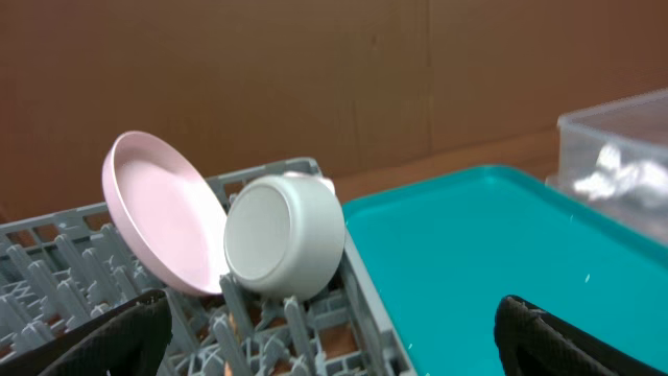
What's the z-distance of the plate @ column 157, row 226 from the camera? Close to 0.329 meters.
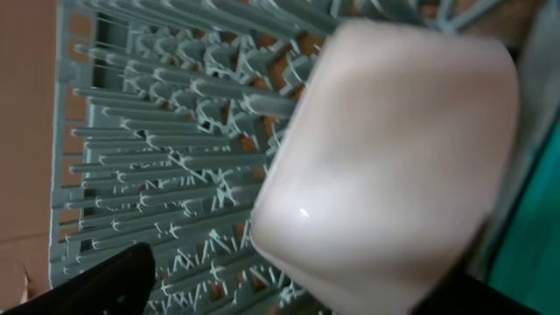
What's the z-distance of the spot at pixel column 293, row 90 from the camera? Close to 0.228 meters.
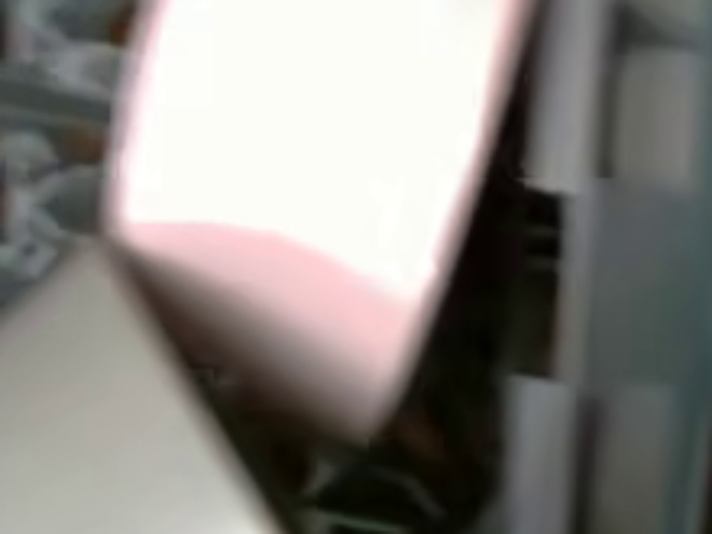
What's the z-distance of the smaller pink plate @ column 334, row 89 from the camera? Close to 0.151 meters.
